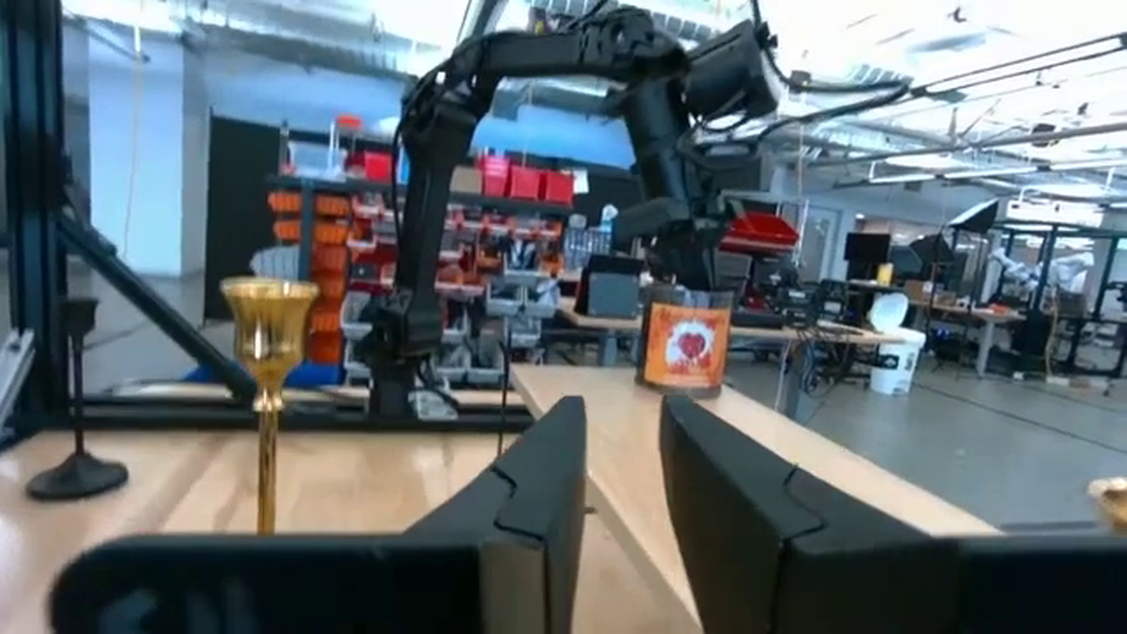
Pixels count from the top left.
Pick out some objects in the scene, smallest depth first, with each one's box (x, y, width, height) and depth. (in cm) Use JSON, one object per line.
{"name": "gold candle holder", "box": [222, 278, 97, 257], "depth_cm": 20.3}
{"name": "red storage bin", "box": [507, 166, 35, 35], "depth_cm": 236.5}
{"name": "red storage bin", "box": [542, 171, 32, 35], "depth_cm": 245.2}
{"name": "orange storage bin", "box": [310, 245, 39, 28], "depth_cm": 249.3}
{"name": "orange storage bin", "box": [315, 276, 32, 27], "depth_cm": 249.4}
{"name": "orange storage bin", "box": [306, 333, 36, 30], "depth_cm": 249.9}
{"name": "orange storage bin", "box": [315, 194, 35, 23], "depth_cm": 257.9}
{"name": "orange storage bin", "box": [268, 192, 33, 21], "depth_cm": 261.7}
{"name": "black computer monitor", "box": [843, 232, 48, 32], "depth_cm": 472.2}

